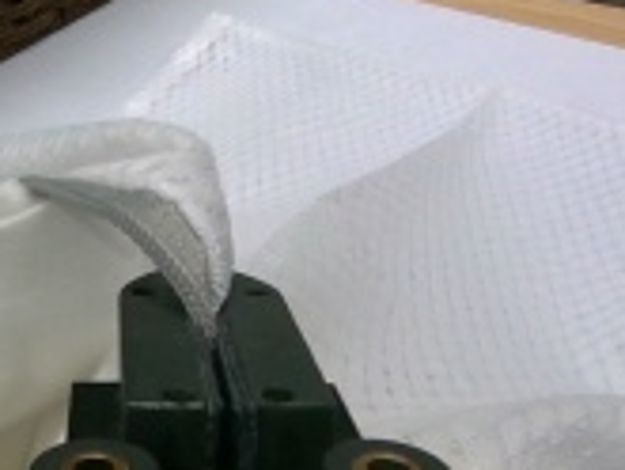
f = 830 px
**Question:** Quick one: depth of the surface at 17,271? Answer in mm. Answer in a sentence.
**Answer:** I'd estimate 122 millimetres.

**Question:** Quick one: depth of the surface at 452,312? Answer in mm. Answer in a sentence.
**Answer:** I'd estimate 258 millimetres.

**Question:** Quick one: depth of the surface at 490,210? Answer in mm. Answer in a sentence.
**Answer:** I'd estimate 300 millimetres.

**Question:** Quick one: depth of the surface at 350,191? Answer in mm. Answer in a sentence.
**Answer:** I'd estimate 302 millimetres.

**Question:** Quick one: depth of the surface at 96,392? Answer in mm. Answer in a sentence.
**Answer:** I'd estimate 88 millimetres.

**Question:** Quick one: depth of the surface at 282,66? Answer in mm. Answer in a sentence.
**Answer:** I'd estimate 371 millimetres.

